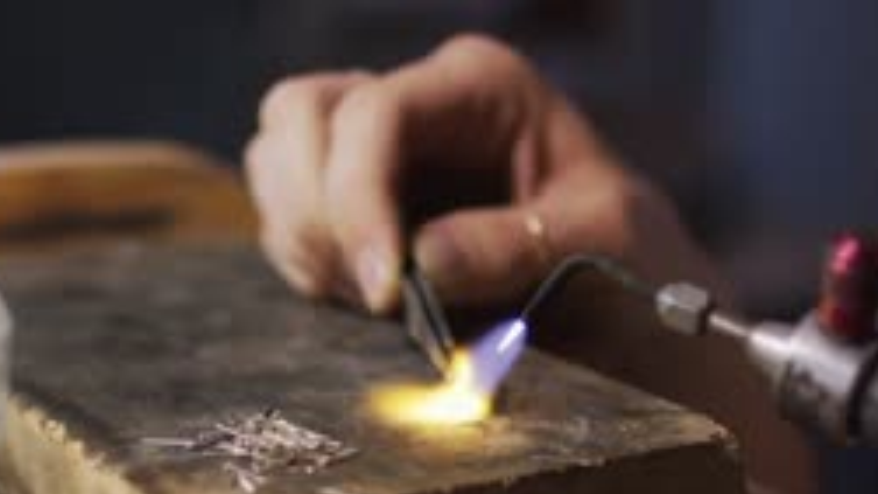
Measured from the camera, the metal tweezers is 73 cm away.
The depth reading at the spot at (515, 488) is 62 cm.
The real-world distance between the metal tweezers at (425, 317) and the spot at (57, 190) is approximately 28 cm.
